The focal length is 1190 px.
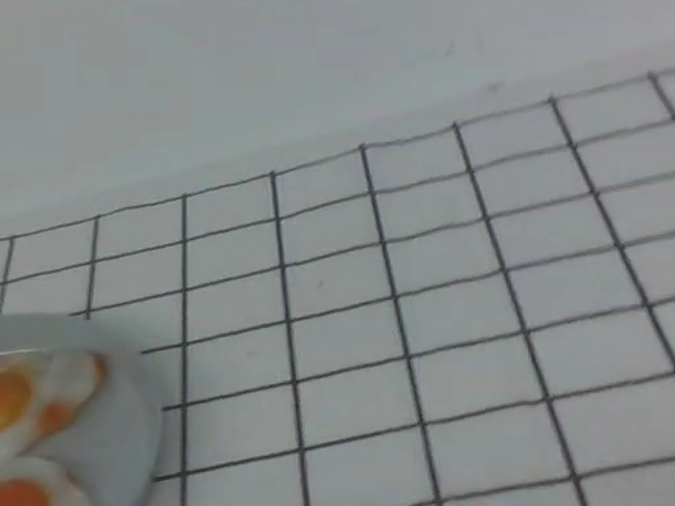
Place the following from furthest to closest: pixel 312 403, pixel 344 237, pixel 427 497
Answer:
pixel 344 237 → pixel 312 403 → pixel 427 497

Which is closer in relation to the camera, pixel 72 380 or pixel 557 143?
pixel 72 380

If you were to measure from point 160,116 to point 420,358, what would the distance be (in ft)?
0.70

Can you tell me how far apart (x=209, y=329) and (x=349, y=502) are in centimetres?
13.1

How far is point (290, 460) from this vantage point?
463mm

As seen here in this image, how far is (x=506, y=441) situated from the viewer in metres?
0.45

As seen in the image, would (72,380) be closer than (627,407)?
No

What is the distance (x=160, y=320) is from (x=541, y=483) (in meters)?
0.20

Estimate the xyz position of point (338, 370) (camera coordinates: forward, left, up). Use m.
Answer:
(0.500, -0.001, -0.049)

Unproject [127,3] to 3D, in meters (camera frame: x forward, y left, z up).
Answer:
(0.582, 0.102, 0.121)

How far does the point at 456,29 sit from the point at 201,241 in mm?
166

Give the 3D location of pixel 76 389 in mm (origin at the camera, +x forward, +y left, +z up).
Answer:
(505, 113, -59)

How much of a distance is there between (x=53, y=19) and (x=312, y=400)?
23.7 cm

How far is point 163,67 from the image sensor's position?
23.88 inches

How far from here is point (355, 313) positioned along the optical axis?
1.725 feet

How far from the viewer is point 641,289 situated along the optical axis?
504 mm

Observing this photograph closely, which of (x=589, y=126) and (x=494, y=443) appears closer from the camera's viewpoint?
(x=494, y=443)

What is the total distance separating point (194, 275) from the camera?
57.2 cm

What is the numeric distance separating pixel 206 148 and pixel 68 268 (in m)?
0.10

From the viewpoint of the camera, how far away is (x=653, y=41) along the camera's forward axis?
0.64m

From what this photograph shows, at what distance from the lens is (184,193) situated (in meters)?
0.63

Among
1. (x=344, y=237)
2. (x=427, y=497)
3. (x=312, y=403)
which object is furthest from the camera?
(x=344, y=237)

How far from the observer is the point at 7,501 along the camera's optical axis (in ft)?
1.50
